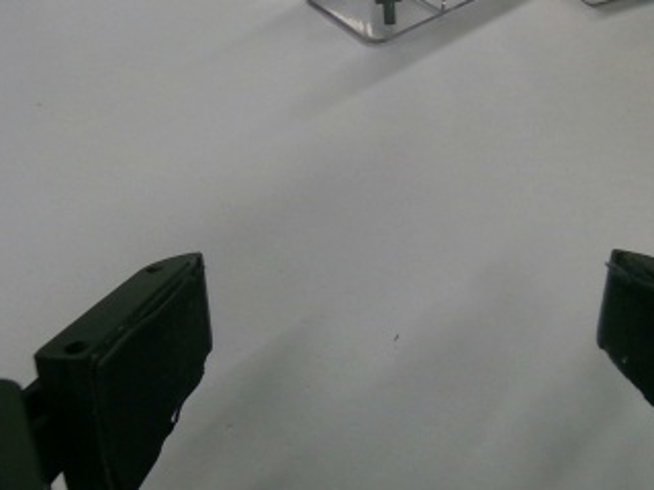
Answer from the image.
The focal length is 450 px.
**How far away from the viewer does point (511, 158) sit in cm? A rough figure will do. Use a full sentence.**
The depth of point (511, 158) is 16 centimetres.

**How far away from the viewer does point (129, 207) sit in cm? A rough figure will do. Use a full sentence.**
The depth of point (129, 207) is 16 centimetres.

**How far away from the viewer does point (189, 213) sit in cm? A rough figure will do. Use a full sentence.**
The depth of point (189, 213) is 15 centimetres.

